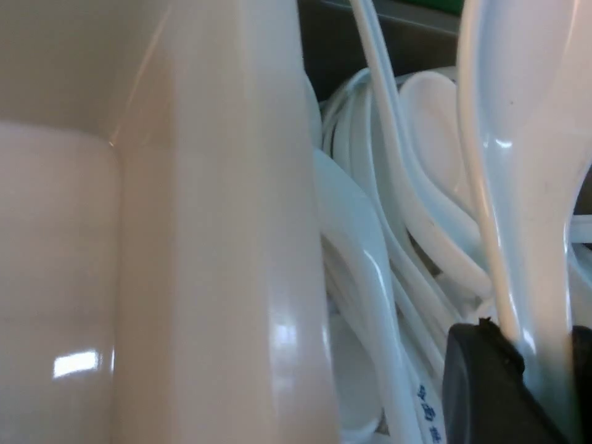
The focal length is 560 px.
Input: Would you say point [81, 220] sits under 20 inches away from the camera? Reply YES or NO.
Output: YES
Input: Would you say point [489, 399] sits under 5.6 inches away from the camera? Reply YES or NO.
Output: YES
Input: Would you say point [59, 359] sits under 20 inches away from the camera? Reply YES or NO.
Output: YES
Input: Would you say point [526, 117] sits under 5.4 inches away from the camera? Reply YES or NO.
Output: YES
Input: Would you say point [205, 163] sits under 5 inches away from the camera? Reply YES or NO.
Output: NO
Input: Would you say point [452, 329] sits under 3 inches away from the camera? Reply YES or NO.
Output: NO
